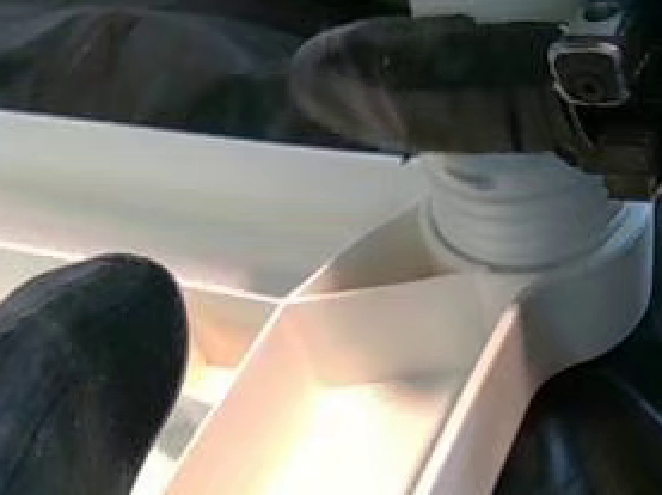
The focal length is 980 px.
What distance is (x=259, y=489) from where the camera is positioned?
7.87 inches

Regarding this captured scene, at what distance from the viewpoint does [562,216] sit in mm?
192

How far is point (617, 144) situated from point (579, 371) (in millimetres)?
71

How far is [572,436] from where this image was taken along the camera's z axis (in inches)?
7.79

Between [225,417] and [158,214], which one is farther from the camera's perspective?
[158,214]

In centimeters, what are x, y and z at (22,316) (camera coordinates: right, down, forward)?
(-2.4, 0.5, 7.8)

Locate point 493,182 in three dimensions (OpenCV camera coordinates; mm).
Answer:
(32, -13, 190)

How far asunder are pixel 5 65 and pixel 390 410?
255 mm

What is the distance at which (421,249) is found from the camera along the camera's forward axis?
0.23 m

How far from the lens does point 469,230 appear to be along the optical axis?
20.2cm

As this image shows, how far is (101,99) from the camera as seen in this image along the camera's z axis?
1.163ft

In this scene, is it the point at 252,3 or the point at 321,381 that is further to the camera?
the point at 252,3

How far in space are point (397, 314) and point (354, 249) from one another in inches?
0.79

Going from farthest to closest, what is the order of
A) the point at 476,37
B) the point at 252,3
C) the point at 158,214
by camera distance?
the point at 252,3, the point at 158,214, the point at 476,37

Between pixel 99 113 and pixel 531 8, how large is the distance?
0.22 meters

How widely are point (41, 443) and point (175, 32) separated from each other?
0.31 meters

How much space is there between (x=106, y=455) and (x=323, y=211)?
0.17m

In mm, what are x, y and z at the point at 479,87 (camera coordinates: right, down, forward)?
(26, -27, 165)

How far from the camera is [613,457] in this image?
192 mm

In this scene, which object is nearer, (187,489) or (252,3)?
(187,489)

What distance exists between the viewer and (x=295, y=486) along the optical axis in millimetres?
201

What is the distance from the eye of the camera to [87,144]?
0.28m

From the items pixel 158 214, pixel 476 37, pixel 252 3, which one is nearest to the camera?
pixel 476 37
